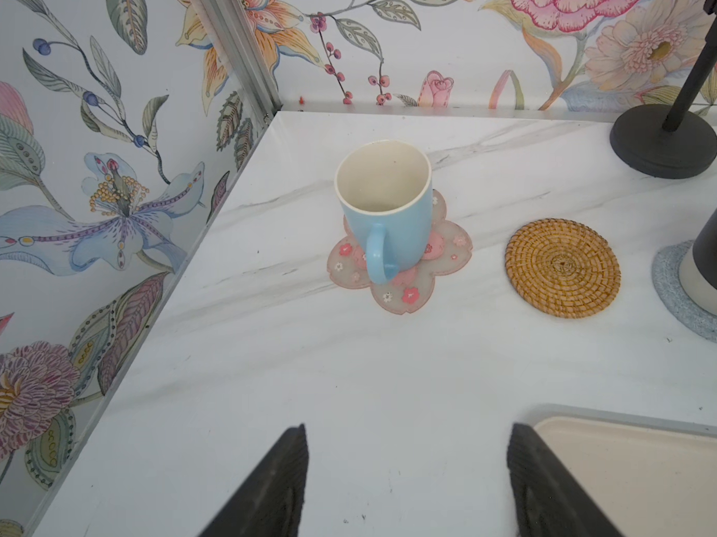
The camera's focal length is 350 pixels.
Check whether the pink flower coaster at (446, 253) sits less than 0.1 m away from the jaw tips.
No.
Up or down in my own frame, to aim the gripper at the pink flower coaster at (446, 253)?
It's down in the gripper's frame.
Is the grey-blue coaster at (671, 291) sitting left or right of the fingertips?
That's right.
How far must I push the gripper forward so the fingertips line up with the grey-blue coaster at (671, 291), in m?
That'd be 0.21 m.
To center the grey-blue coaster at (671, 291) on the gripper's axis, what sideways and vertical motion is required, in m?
It's 0.25 m right and 0.09 m down.
